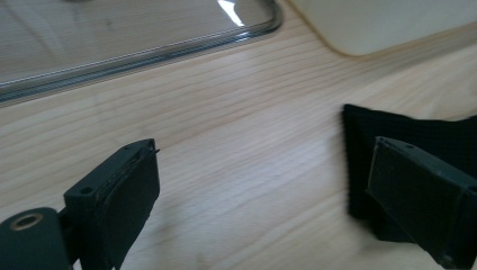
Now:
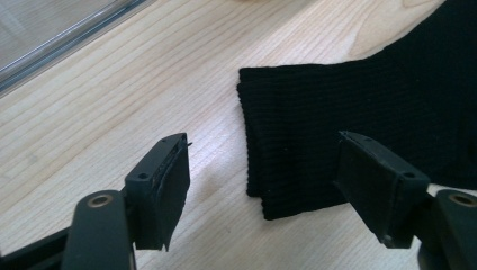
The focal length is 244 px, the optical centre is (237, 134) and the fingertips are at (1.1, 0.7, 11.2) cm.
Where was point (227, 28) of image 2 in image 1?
[328, 72]
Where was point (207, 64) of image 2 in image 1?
[311, 95]
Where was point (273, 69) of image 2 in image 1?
[370, 111]
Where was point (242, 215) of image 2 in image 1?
[343, 233]
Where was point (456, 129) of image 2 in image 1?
out of view
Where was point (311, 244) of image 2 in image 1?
out of view
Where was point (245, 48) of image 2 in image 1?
[343, 91]
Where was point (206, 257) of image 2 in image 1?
[304, 269]
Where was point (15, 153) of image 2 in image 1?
[129, 123]
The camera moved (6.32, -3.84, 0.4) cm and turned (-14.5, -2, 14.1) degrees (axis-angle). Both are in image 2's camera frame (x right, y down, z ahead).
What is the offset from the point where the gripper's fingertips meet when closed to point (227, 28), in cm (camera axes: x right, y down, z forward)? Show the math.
In image 1: (328, 72)
Lens distortion: small
Corrected for the turn = (328, 72) rotated by (14.5, 2, -14.1) degrees = (321, -26)
Disparity in x = 321 - 227 = 94 px
Pixels from centre = 321 - 237 = 84 px
Depth = (focal length × move right - pixels from centre × move ahead) / disparity = (244 × 6.32 - 84 × 0.4) / 94 = (1542.08 - 33.6) / 94 = 1508.48 / 94 = 16.0 cm
Right of the camera = (x - centre x) × depth / focal length = (227 - 237) × 16.0 / 244 = -0.7 cm
Down from the camera = (y - centre y) × depth / focal length = (28 - 134) × 16.0 / 244 = -7.0 cm
Offset = (right, down, depth) - fingertips = (-0.7, -7.0, 16.0) - (1.1, 0.7, 11.2) = (-1.8, -7.7, 4.8) cm
Between the fingers? no
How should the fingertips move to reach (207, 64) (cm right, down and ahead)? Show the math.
In image 1: (311, 95)
Lens distortion: small
Corrected for the turn = (311, 95) rotated by (14.5, 2, -14.1) degrees = (306, 7)
Disparity in x = 306 - 207 = 99 px
Pixels from centre = 306 - 237 = 69 px
Depth = (focal length × move right - pixels from centre × move ahead) / disparity = (244 × 6.32 - 69 × 0.4) / 99 = (1542.08 - 27.6) / 99 = 1514.48 / 99 = 15.3 cm
Right of the camera = (x - centre x) × depth / focal length = (207 - 237) × 15.3 / 244 = -1.9 cm
Down from the camera = (y - centre y) × depth / focal length = (64 - 134) × 15.3 / 244 = -4.4 cm
Offset = (right, down, depth) - fingertips = (-1.9, -4.4, 15.3) - (1.1, 0.7, 11.2) = (-3.0, -5.1, 4.1) cm
Between the fingers? no
